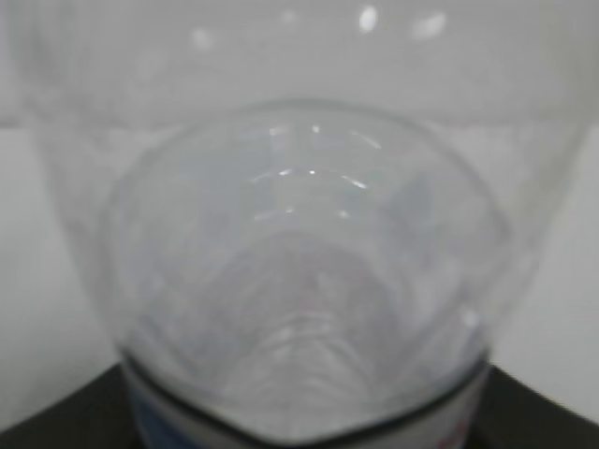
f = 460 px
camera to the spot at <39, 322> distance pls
around 269 millimetres
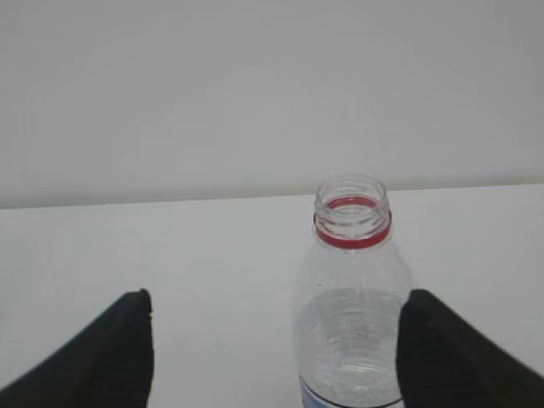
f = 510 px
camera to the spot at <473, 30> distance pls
around 470 millimetres
